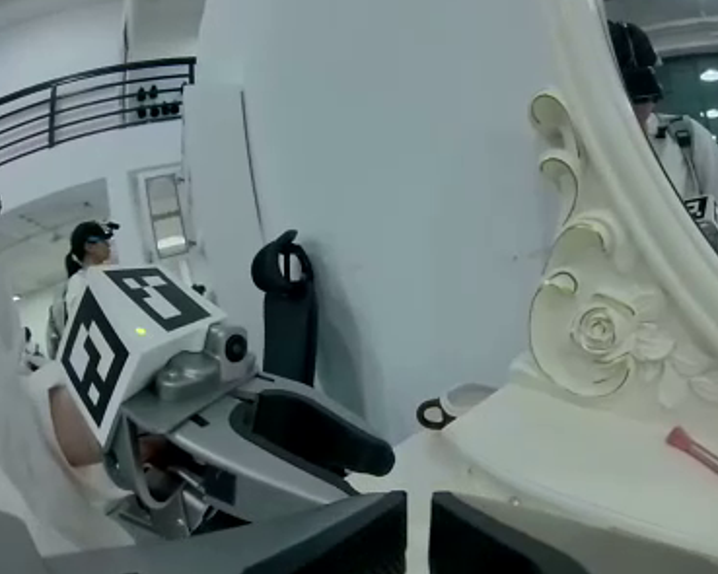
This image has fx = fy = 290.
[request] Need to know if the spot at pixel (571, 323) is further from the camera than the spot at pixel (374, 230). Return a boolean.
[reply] false
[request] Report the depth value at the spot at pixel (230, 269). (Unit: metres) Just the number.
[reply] 1.207
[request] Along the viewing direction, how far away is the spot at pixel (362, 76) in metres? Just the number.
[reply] 0.527
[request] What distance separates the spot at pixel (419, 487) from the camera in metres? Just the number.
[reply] 0.298
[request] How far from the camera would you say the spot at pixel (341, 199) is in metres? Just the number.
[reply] 0.682
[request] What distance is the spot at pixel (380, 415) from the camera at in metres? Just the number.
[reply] 0.715
